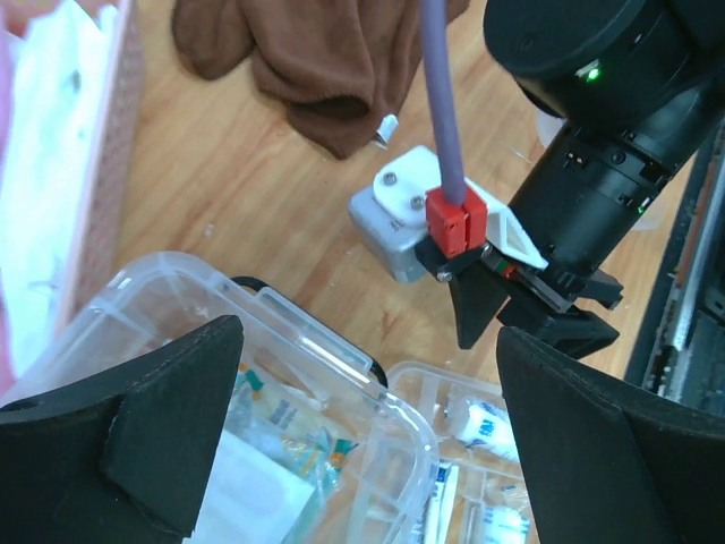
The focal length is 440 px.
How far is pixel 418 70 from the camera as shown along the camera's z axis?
0.417 metres

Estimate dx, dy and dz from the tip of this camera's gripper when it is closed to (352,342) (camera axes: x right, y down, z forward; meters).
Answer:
(-0.012, 0.031, 0.179)

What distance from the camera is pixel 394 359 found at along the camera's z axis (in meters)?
0.333

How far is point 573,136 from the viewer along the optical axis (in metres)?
0.205

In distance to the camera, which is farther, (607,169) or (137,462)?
(607,169)

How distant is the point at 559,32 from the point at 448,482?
26.3 cm

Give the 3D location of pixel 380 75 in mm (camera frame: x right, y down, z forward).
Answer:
(9, -179, 392)

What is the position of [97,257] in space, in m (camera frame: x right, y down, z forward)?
(-0.163, -0.011, 0.264)

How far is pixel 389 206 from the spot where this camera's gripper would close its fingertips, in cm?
5.3

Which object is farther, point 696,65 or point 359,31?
point 359,31

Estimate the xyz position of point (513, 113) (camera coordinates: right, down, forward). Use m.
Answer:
(0.142, -0.160, 0.434)

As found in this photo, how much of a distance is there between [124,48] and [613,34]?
0.274m

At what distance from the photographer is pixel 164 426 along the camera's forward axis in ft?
0.314

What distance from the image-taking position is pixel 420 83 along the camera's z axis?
0.415 metres

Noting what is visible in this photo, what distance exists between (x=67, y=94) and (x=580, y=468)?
0.957 ft

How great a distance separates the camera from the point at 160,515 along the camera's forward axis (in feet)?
0.311

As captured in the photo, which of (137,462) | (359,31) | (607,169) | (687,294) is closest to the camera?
(137,462)

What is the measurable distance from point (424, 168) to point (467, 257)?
4.1 cm

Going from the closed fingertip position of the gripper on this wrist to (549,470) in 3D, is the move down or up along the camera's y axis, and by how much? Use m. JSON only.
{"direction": "down", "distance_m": 0.028}

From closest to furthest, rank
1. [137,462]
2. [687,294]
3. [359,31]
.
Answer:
[137,462]
[359,31]
[687,294]

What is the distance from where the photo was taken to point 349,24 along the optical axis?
0.365 meters

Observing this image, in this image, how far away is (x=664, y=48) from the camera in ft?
0.478

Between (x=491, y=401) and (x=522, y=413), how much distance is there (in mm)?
219

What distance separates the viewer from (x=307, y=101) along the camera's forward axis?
346mm

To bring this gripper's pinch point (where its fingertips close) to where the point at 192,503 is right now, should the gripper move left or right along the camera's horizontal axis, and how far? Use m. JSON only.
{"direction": "left", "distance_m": 0.044}

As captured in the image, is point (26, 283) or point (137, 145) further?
point (137, 145)

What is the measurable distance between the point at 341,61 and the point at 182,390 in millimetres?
331
